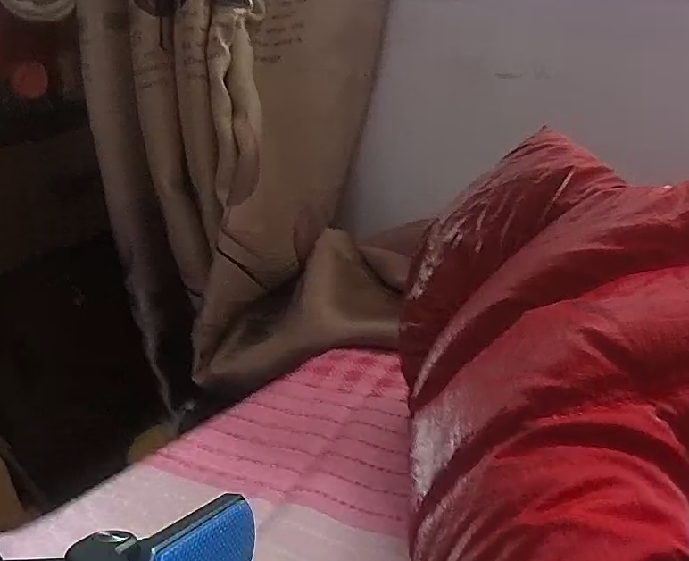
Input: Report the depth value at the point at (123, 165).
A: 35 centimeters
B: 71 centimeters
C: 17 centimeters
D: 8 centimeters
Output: B
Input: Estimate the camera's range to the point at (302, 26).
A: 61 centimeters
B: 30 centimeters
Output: A
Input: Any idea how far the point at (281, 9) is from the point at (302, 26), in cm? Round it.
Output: 3 centimeters.
